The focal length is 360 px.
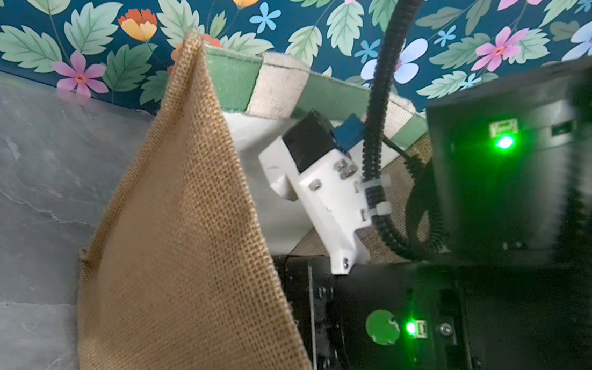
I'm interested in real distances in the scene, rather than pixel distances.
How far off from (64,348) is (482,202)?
1.005 feet

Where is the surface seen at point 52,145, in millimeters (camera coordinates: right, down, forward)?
(-250, -38, 345)

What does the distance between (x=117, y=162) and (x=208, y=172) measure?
0.286 m

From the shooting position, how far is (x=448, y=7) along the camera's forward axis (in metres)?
0.496

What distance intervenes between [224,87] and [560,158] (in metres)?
0.145

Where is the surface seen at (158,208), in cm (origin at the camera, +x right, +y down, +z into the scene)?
(-7.0, 1.1, 17.4)

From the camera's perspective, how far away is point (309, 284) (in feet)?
0.562

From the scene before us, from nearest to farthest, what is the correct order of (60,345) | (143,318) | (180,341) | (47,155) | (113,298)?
(180,341), (143,318), (113,298), (60,345), (47,155)

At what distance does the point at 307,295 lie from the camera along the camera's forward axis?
17.0 centimetres

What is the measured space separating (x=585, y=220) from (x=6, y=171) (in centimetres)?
40.0

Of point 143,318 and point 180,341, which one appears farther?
point 143,318

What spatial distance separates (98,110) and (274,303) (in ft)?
1.251

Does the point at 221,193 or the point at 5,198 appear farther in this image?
the point at 5,198

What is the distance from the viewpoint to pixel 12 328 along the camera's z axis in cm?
24.4

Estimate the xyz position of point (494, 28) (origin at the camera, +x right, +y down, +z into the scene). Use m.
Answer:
(0.256, -0.189, 0.545)

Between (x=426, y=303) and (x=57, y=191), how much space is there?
1.103 feet

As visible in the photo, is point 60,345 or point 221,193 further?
point 60,345

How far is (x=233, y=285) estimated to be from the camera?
0.132m

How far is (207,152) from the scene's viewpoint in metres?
0.152

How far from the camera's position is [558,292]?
13.0cm

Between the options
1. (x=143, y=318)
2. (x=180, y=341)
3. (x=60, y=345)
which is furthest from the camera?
(x=60, y=345)

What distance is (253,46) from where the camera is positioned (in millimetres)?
452

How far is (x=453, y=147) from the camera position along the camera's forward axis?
132 millimetres
